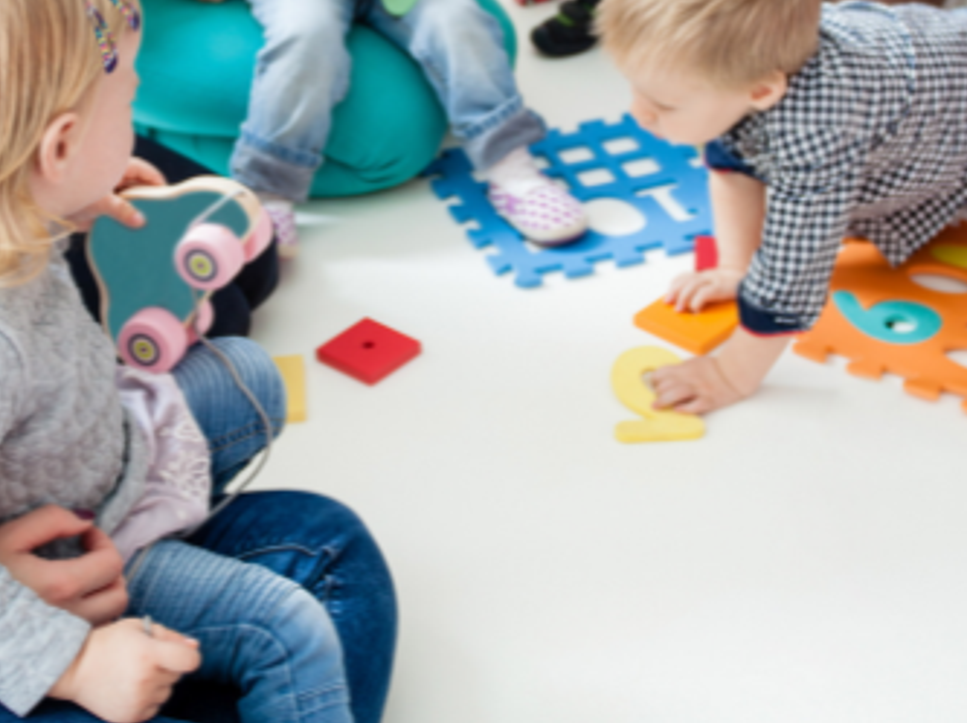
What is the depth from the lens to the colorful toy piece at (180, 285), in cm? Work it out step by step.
Edge pixels: (248, 189), (119, 359)
True span across the view ~ 22.0 cm
Span in pixels = sqrt((248 - 119)**2 + (359 - 189)**2) = 213 px
Focal length ~ 1460 px
Depth = focal length * true span / span in pixels = 1460 * 22.0 / 213 = 150.8 cm
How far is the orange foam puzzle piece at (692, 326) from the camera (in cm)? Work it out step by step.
Edge pixels: (633, 322), (738, 324)
True span across the view ~ 12.8 cm
Span in pixels = sqrt((738 - 633)**2 + (324 - 322)**2) = 105 px
Depth = focal length * true span / span in pixels = 1460 * 12.8 / 105 = 178.0 cm
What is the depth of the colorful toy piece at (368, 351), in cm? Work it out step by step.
Edge pixels: (315, 351), (420, 346)
True span across the view ~ 12.7 cm
Span in pixels = sqrt((420 - 315)**2 + (351 - 346)**2) = 105 px
Depth = focal length * true span / span in pixels = 1460 * 12.7 / 105 = 176.6 cm
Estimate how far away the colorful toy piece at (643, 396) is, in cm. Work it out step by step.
Edge pixels: (655, 345), (655, 441)
True span across the view ~ 10.8 cm
Span in pixels = 441 - 345 = 96 px
Depth = focal length * true span / span in pixels = 1460 * 10.8 / 96 = 164.3 cm
